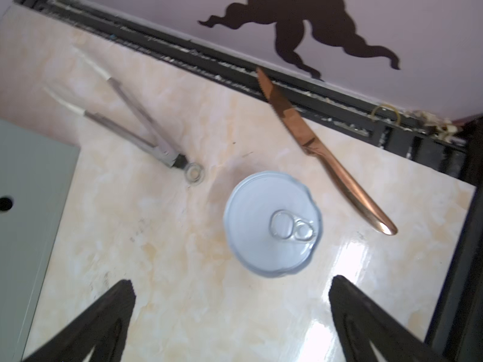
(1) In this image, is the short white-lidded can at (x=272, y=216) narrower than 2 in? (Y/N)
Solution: N
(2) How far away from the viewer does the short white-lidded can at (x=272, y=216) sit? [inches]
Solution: The short white-lidded can at (x=272, y=216) sits about 6.2 in away.
